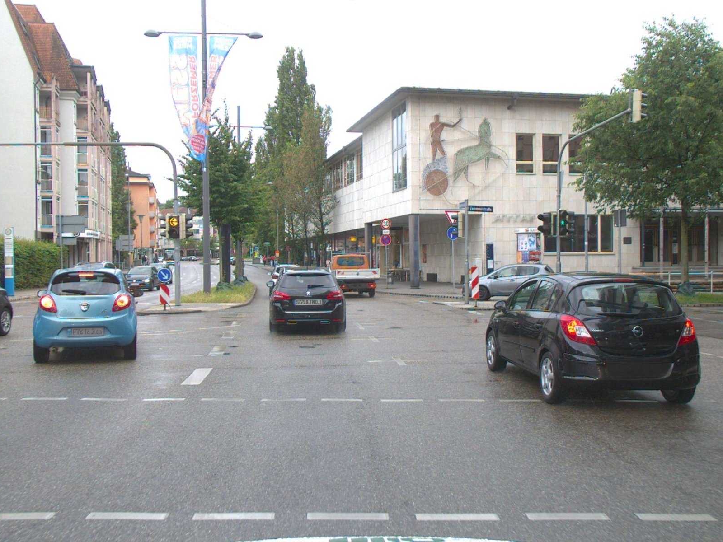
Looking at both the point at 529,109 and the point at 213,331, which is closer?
the point at 213,331

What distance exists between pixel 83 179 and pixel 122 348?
60.3 m

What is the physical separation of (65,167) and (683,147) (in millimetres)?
52689

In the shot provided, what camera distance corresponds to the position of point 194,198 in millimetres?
32004

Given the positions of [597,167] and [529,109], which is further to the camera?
[529,109]

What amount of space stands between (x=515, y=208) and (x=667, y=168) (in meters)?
13.7

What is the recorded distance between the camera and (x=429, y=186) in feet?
128

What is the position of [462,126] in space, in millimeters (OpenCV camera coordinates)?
(5431, -7418, 39316)

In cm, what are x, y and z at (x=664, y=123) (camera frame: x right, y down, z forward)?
(1027, -479, 2495)

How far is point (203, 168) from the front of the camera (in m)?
29.4

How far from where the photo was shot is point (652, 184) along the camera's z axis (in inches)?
986

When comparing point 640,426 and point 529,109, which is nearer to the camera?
point 640,426

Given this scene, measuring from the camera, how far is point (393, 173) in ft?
138

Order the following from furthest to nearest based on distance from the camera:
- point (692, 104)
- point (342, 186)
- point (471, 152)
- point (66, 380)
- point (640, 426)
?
point (342, 186)
point (471, 152)
point (692, 104)
point (66, 380)
point (640, 426)

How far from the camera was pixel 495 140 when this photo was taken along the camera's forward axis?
131 feet

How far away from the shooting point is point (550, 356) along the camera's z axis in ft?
26.2

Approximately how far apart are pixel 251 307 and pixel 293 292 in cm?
1116

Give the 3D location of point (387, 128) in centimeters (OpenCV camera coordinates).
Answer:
(155, -800, 4277)

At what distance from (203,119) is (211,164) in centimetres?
318

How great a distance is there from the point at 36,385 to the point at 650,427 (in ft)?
25.3

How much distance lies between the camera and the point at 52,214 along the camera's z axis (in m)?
63.2

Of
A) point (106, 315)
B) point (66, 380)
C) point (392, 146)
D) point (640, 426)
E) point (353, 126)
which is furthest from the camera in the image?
point (353, 126)

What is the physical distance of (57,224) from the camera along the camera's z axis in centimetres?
5169
